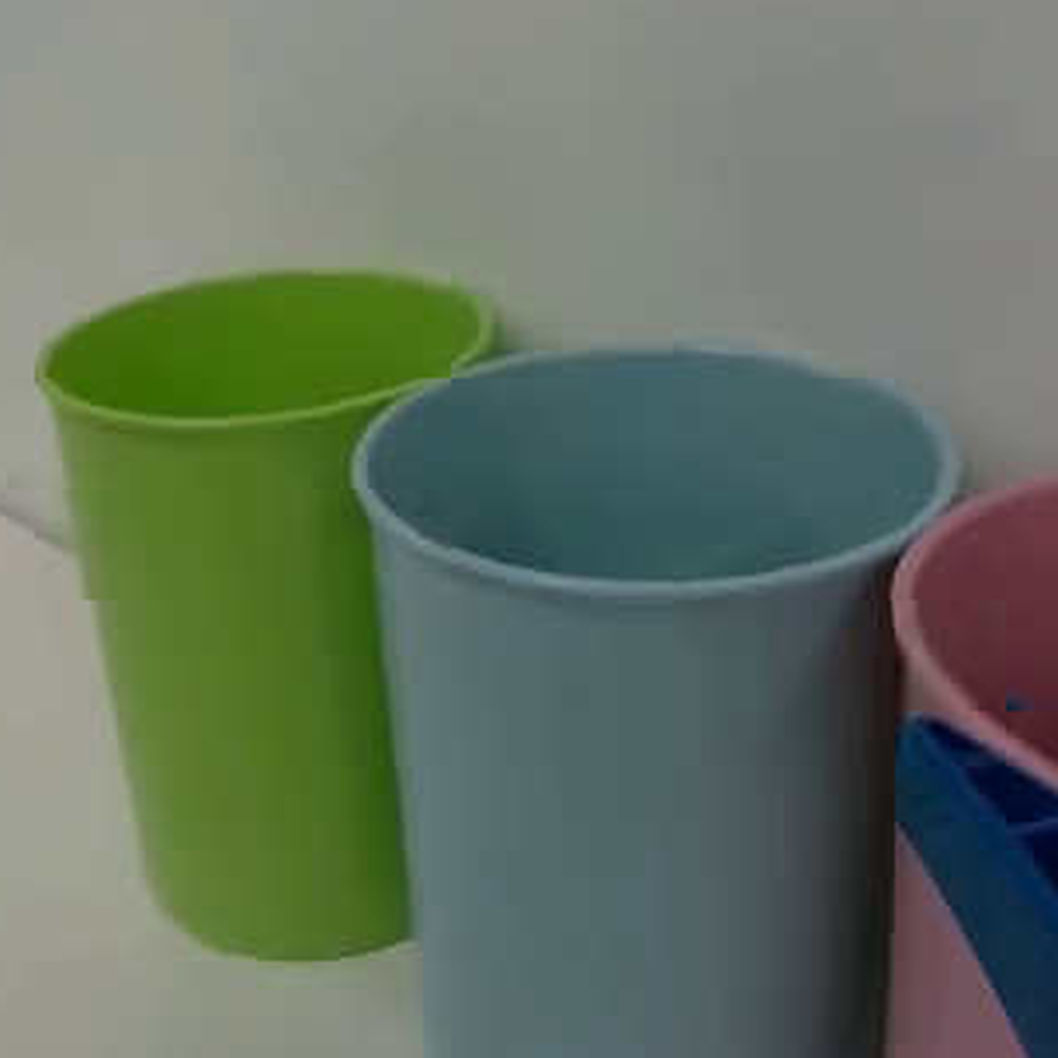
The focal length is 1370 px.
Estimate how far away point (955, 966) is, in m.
0.281
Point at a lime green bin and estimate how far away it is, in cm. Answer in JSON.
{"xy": [223, 553], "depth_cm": 43.3}
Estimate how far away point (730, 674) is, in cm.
31.0
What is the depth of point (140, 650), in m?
0.469
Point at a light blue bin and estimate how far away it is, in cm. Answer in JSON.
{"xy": [640, 681], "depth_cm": 31.3}
